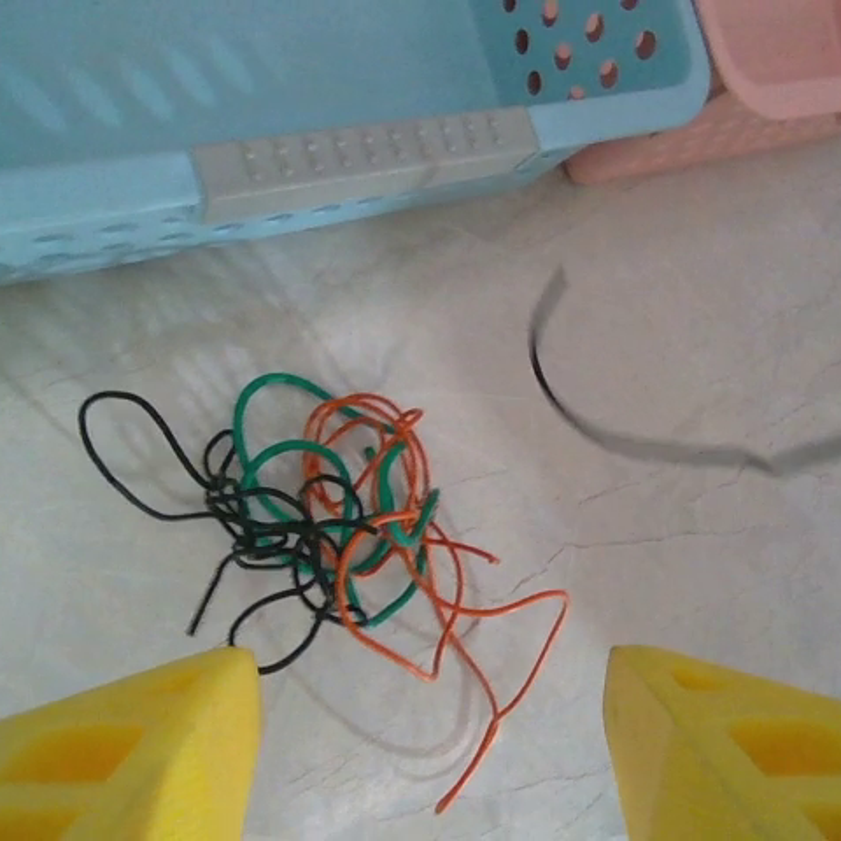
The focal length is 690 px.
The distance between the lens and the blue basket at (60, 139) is 7.6 inches.
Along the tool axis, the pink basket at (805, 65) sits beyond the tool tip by 11.8 inches.
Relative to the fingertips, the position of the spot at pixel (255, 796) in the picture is lower.
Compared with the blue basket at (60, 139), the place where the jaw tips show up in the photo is lower.
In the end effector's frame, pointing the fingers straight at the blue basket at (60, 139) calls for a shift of 4.1 inches to the left and 2.4 inches up.
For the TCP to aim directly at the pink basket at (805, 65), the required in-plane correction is 7.1 inches to the right and 3.3 inches up.
